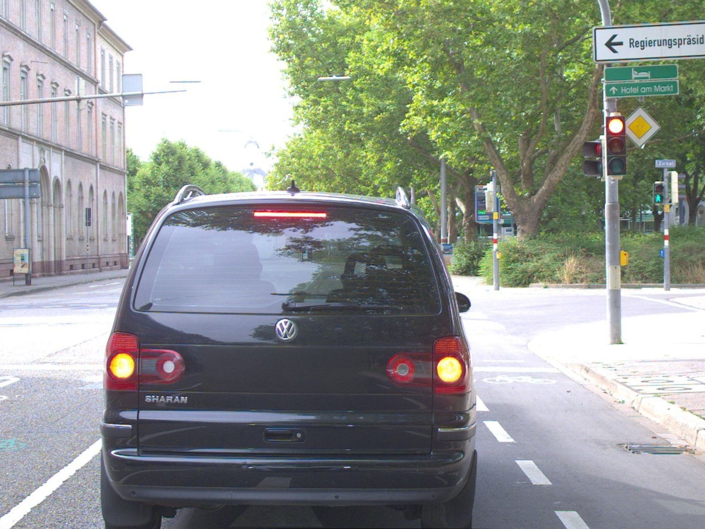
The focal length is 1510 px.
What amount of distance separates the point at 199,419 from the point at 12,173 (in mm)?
49951

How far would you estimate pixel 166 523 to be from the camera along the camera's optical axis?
719cm

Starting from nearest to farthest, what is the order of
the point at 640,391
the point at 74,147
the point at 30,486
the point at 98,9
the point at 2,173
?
the point at 30,486, the point at 640,391, the point at 2,173, the point at 74,147, the point at 98,9

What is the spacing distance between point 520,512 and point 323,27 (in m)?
57.5

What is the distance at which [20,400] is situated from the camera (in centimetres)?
1425

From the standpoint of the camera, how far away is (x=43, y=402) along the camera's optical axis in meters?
14.0

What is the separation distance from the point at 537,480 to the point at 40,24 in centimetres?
5658

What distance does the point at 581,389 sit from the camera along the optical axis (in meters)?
15.4

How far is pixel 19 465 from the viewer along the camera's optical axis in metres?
10.0

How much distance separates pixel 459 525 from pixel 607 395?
335 inches

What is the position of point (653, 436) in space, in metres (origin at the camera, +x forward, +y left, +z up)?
(12.09, -2.41, -1.37)

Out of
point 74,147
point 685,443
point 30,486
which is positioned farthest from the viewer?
point 74,147

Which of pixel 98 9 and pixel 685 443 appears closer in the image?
pixel 685 443

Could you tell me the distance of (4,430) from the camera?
1199cm

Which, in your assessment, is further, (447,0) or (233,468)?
(447,0)

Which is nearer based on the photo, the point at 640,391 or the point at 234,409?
the point at 234,409

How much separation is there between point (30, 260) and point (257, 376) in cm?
4933

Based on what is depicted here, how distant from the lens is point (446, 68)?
4479 centimetres

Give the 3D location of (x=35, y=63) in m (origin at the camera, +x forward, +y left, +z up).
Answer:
(61.76, 12.96, 8.15)

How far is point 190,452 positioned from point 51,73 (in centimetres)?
6042

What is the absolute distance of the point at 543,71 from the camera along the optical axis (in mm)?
41592

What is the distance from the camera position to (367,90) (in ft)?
205

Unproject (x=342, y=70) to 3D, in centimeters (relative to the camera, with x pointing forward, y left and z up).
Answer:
(6608, 43, 843)
